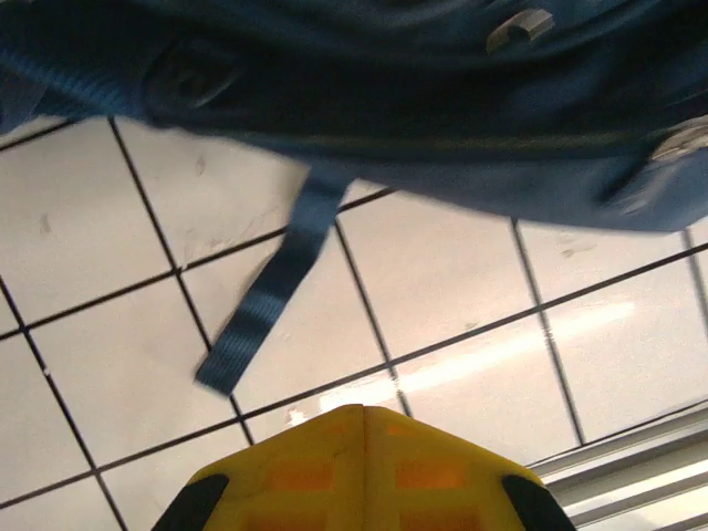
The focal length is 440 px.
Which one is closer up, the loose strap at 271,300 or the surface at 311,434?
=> the surface at 311,434
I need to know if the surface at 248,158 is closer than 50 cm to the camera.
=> yes
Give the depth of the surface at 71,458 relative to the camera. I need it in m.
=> ~0.275 m
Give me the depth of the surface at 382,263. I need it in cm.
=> ~26.4 cm
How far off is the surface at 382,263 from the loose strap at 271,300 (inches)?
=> ~2.7 in
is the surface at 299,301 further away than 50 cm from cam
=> no
